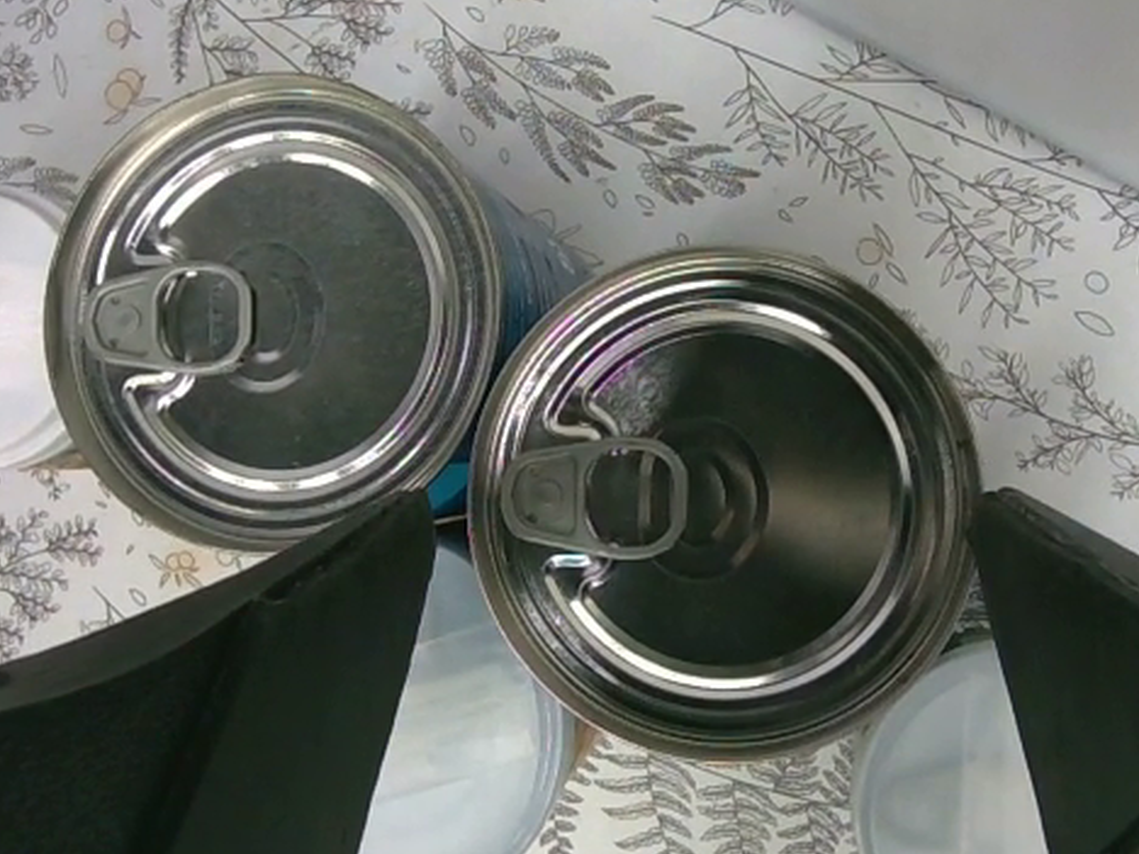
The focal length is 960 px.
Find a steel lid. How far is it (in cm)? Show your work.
Position in the image: (276, 295)
Edges: (60, 396), (483, 215)
Size in pixels = √((483 − 60)² + (396 − 215)²) = 460 px
Physical size ≈ 8.5 cm
Depth = focal length × physical size ÷ size in pixels = 960 × 8.5 ÷ 460 = 17.7 cm
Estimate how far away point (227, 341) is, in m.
0.173
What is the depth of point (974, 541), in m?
0.154
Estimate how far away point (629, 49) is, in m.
0.278
